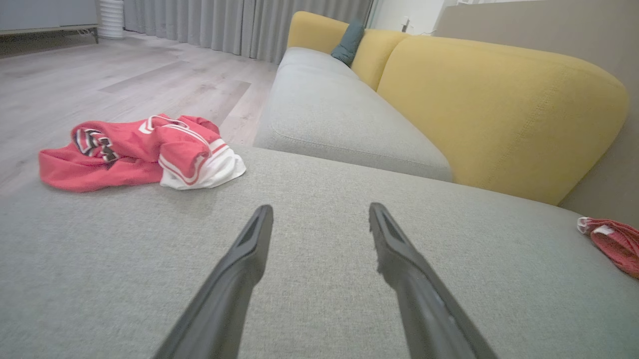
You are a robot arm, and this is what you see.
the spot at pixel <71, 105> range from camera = 1.1 m.
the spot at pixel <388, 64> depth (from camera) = 1.5 m.
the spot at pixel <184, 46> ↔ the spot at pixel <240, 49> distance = 0.7 m.
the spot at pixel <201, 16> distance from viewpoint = 3.1 m.
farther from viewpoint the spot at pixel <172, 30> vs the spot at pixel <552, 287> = The spot at pixel <172, 30>.
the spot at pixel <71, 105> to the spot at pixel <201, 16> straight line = 2.7 m.
